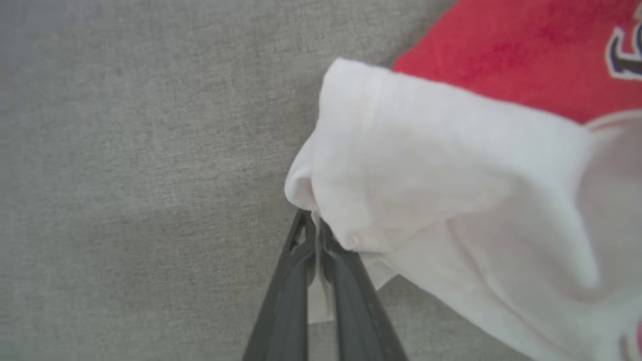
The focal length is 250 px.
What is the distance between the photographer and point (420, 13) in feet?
0.324

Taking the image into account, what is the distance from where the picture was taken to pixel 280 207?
0.108 metres

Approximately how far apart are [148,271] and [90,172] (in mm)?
56

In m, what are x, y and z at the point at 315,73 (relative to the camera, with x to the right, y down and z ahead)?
(-0.002, -0.050, 0.103)

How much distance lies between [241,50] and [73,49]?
0.295 ft

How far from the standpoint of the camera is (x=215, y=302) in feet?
0.374

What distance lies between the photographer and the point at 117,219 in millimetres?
114

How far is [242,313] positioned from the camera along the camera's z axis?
0.373 ft

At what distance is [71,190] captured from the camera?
116mm

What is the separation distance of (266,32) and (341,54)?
0.113 ft

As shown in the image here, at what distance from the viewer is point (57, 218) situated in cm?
11.8

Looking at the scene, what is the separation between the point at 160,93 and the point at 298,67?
6.5cm

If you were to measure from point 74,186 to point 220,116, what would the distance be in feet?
0.275

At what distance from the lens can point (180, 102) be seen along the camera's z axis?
10.9 centimetres

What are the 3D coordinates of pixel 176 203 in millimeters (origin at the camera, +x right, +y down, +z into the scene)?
(-66, 5, 111)

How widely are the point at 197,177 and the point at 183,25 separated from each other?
0.070m

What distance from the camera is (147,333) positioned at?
11.8 cm

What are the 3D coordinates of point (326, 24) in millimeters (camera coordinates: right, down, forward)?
(2, -71, 102)
